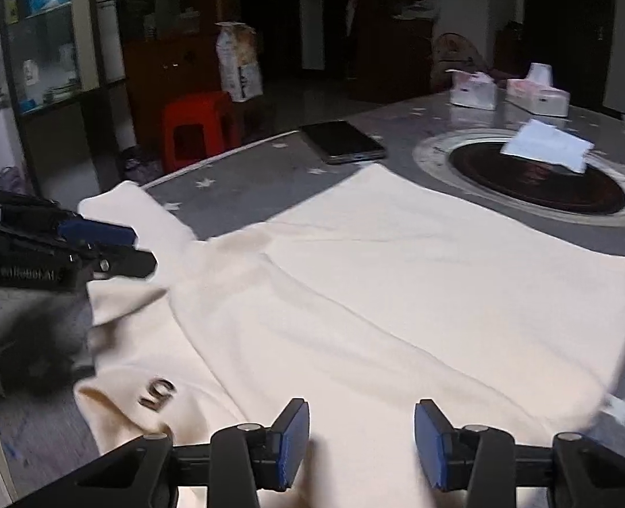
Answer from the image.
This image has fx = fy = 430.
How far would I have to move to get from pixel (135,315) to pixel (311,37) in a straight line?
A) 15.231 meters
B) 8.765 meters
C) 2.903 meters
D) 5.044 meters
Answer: D
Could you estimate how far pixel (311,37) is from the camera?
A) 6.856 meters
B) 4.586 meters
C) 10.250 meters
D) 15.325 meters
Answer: B
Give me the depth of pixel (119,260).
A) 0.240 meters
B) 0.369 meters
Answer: A
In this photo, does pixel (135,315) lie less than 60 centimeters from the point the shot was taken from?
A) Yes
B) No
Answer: A
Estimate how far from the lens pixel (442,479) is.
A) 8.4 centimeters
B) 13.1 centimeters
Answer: A
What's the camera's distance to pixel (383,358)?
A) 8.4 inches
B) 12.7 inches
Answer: A
